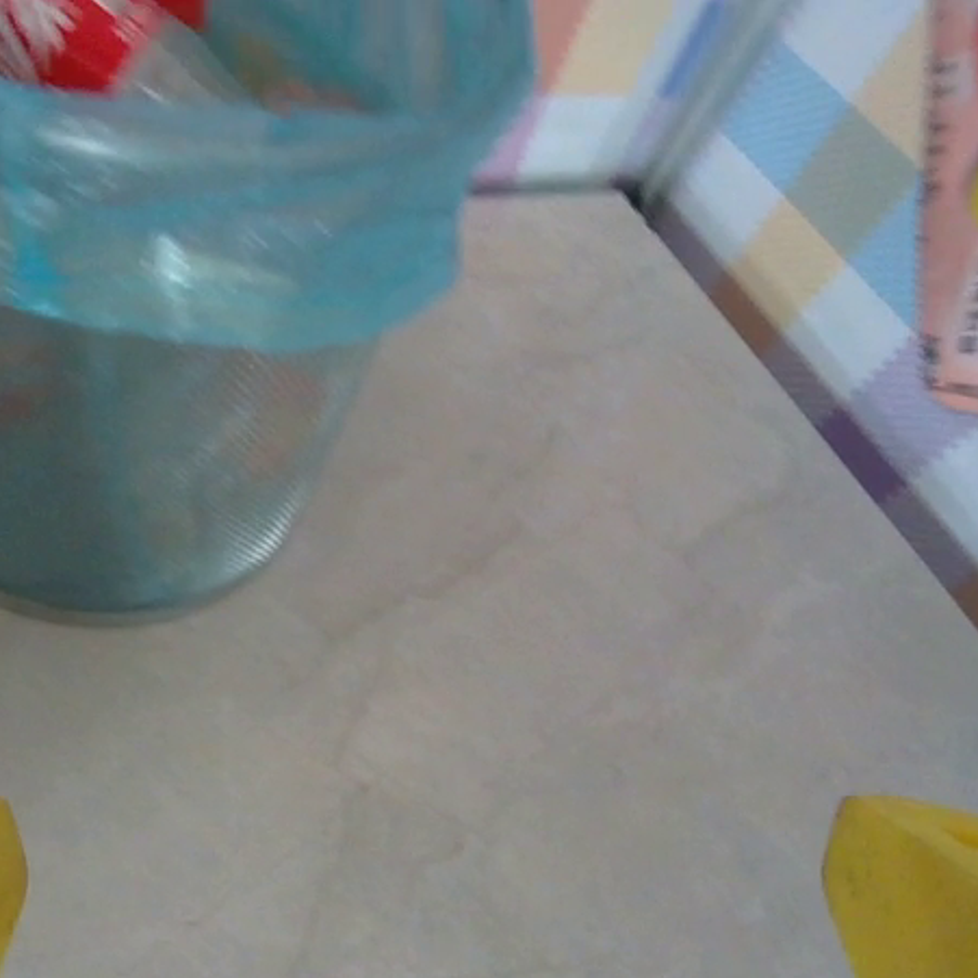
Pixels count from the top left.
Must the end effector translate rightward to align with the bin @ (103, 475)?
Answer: no
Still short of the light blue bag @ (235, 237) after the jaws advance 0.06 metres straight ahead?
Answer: yes
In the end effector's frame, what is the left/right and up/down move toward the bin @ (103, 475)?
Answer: 12 centimetres to the left, 5 centimetres down
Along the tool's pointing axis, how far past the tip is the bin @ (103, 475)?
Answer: 22 centimetres
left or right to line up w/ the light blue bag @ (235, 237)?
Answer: left
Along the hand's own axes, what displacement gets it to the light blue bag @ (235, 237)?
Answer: 4 centimetres to the left, 4 centimetres up, 15 centimetres forward
